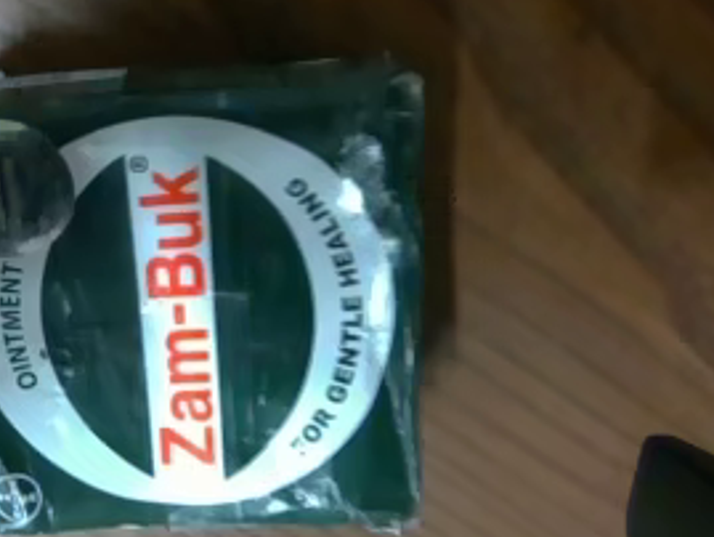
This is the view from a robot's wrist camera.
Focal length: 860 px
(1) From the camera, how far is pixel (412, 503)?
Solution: 0.125 m.
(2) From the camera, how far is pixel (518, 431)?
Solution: 0.156 m.
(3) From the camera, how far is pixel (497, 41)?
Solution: 0.131 m.
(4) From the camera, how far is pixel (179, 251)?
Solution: 0.107 m.
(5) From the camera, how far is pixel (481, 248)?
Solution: 0.142 m.
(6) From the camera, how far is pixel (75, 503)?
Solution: 0.116 m.
